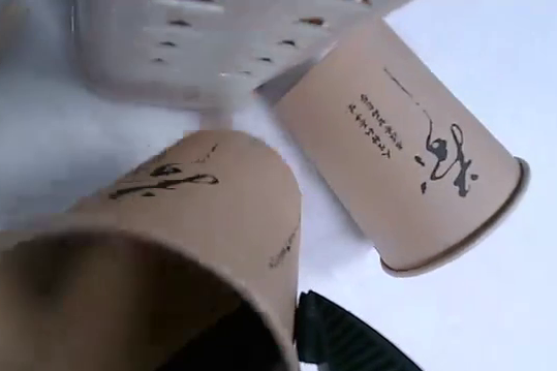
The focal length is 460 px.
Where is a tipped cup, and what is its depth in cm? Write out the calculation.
Position in the image: (398, 153)
Endpoints: (310, 69), (477, 239)
Span in the image = √((477 − 310)² + (239 − 69)²) = 238 px
Real span ≈ 8.5 cm
Distance from the camera = focal length × real span / span in the image = 460 × 8.5 / 238 = 16.4 cm
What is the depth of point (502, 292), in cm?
27.2
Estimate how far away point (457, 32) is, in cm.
24.1
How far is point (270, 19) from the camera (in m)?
0.101
